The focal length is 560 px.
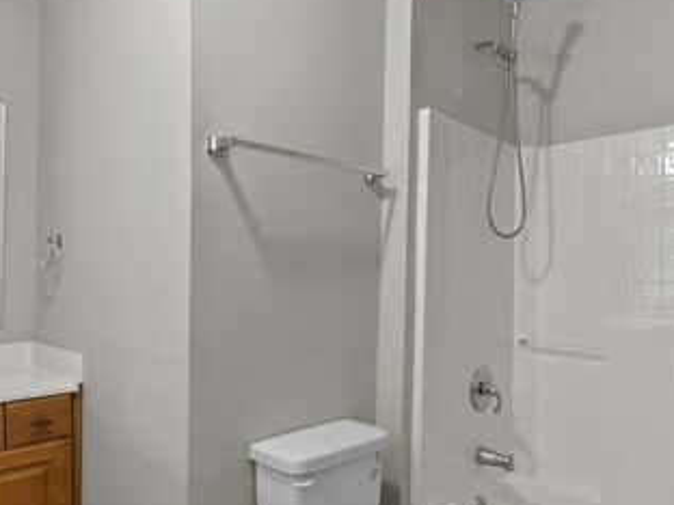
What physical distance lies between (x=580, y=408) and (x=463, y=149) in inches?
42.2

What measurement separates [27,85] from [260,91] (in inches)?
50.3

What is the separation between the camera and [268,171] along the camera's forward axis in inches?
64.2

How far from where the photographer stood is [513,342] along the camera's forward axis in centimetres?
226

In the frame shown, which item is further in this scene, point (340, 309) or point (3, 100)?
point (3, 100)

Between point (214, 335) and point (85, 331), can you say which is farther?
point (85, 331)

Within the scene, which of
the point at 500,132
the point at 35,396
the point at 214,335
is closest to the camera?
the point at 214,335

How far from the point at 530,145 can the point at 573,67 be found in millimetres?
339

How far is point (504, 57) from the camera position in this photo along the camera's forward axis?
2.19 meters

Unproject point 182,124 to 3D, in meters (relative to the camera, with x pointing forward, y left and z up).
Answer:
(1.49, 0.41, 0.34)

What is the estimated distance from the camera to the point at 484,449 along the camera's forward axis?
2.04m

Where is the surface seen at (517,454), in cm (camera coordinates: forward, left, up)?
(220, -73, -81)

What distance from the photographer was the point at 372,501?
166 cm

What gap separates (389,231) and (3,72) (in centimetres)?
167

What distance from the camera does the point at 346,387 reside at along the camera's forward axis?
183 centimetres

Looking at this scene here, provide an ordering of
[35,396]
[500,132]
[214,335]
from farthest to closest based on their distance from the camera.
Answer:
[500,132], [35,396], [214,335]

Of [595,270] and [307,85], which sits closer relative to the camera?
[307,85]

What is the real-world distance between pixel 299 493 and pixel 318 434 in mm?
209

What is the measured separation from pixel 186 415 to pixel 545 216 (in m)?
1.58

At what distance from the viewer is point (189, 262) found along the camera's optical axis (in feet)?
4.75

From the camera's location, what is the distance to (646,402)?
1.91m

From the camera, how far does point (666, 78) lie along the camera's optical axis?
2.06 m

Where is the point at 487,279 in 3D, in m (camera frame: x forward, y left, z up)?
(2.15, -0.58, -0.11)
